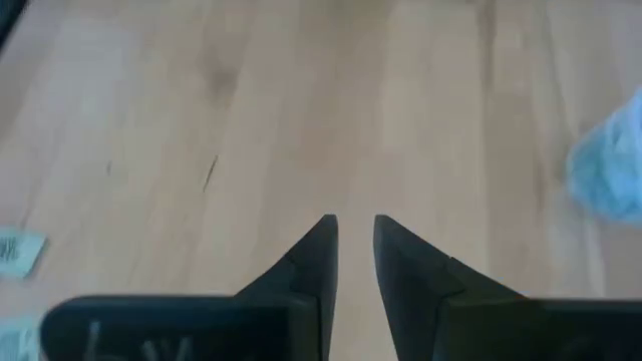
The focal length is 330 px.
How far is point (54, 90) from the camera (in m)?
0.31
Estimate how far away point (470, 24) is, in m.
0.34
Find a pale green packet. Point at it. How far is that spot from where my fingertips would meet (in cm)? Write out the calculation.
Where the fingertips would meet: at (352, 234), depth ≈ 10.9 cm
Pale green packet: at (21, 244), depth ≈ 25.8 cm
Ahead = object depth - fingertip depth = 25.8 - 10.9 = 14.9 cm
Right of the fingertips ≈ -25.1 cm
Down from the fingertips ≈ 3.4 cm
Straight-line distance = sqrt(ahead^2 + right^2 + down^2) = sqrt(14.9^2 + (-25.1)^2 + 3.4^2) = 29.4 cm
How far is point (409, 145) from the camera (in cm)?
29.6
